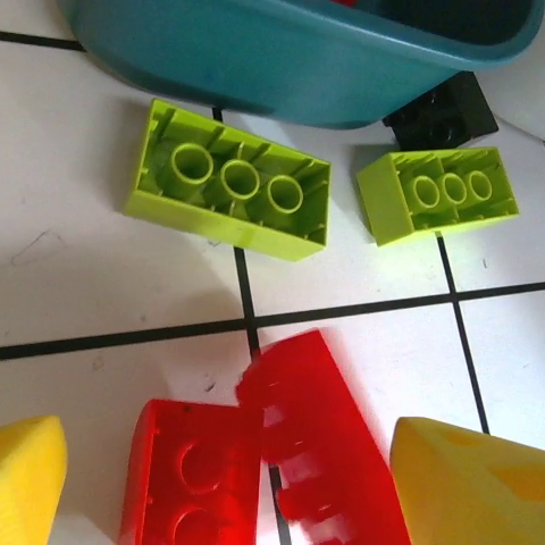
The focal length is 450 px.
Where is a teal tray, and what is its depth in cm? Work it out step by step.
Location: (291, 68)
Endpoints: (100, 64), (502, 64)
Span in pixels = 502 − 100 = 402 px
Physical span ≈ 12.4 cm
Distance from the camera = focal length × physical span / span in pixels = 450 × 12.4 / 402 = 13.9 cm
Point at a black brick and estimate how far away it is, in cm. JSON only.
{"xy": [444, 111], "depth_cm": 17.5}
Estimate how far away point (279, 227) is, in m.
0.150
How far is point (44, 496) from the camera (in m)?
0.085
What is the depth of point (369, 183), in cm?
17.6
